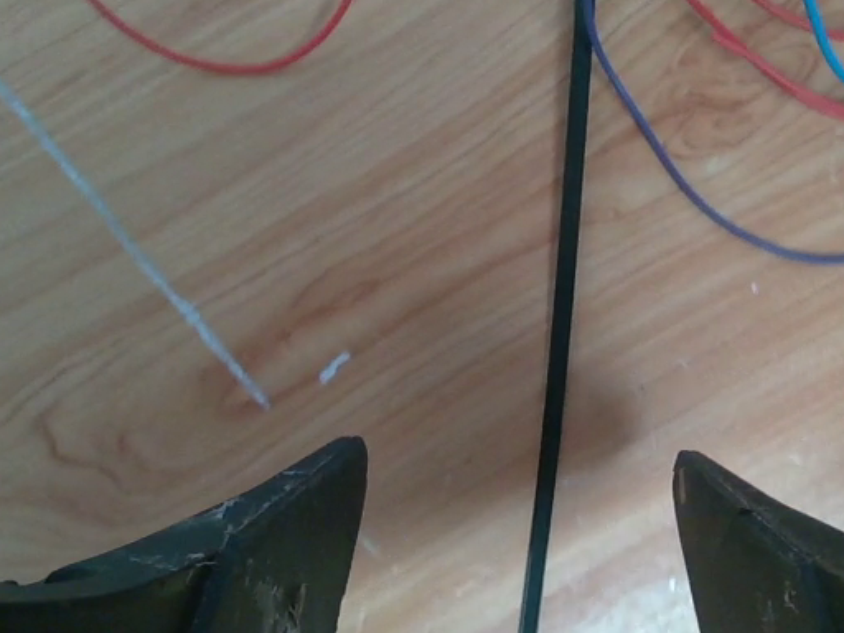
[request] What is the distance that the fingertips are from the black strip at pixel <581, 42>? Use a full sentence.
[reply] The black strip at pixel <581, 42> is located 10 cm from the end effector's fingertips.
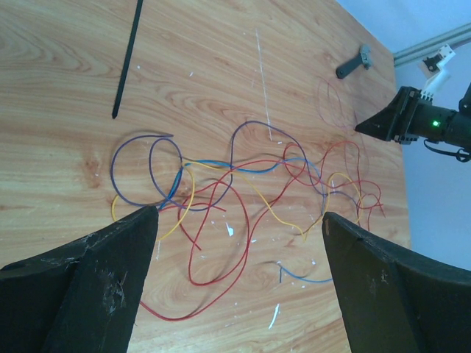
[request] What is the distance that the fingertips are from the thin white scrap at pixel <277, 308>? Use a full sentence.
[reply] The thin white scrap at pixel <277, 308> is located 29 cm from the end effector's fingertips.
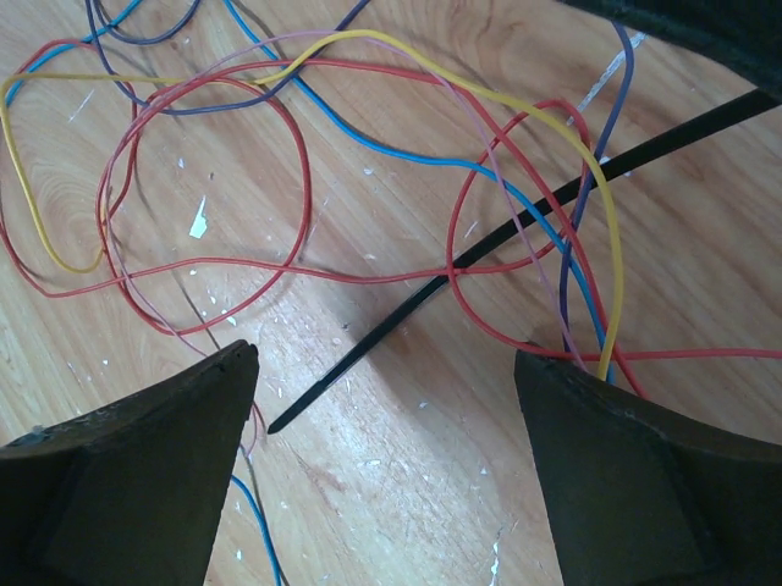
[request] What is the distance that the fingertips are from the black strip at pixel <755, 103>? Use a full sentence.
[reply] The black strip at pixel <755, 103> is located 13 cm from the end effector's fingertips.
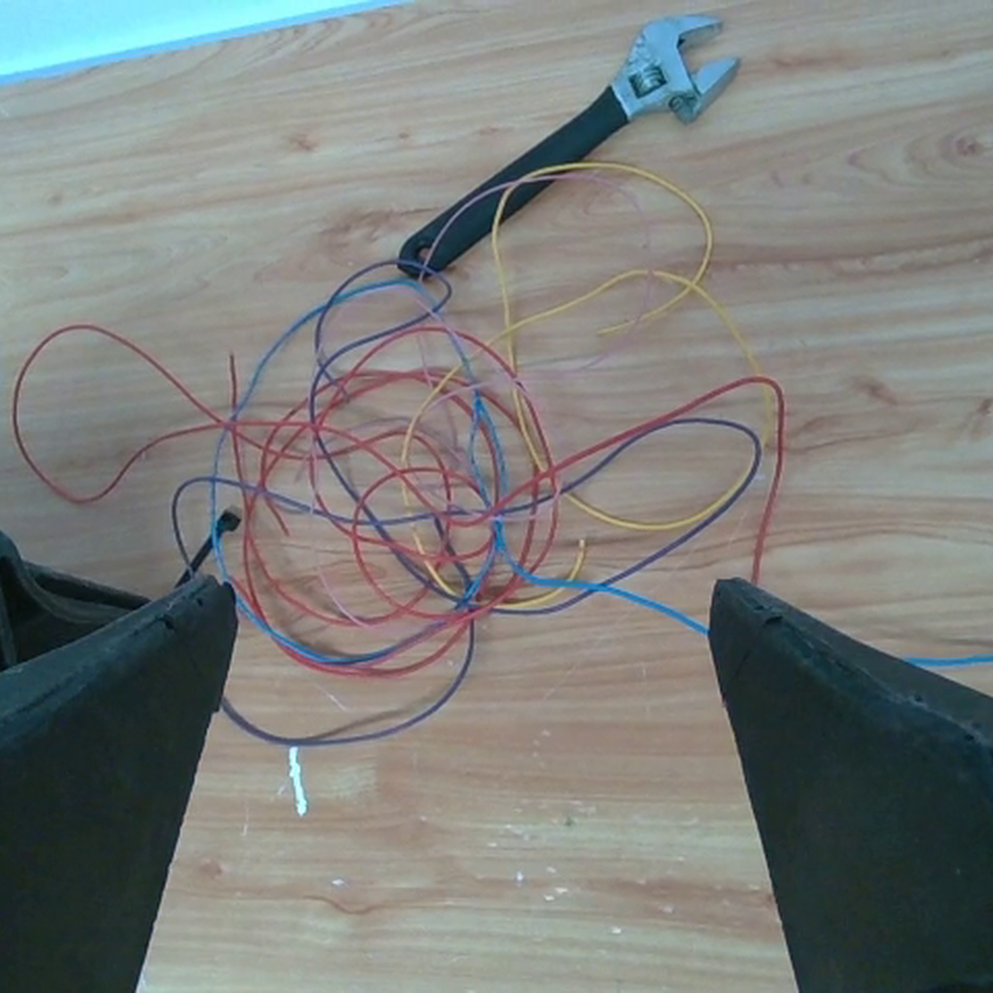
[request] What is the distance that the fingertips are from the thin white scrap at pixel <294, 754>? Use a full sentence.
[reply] The thin white scrap at pixel <294, 754> is located 20 cm from the end effector's fingertips.
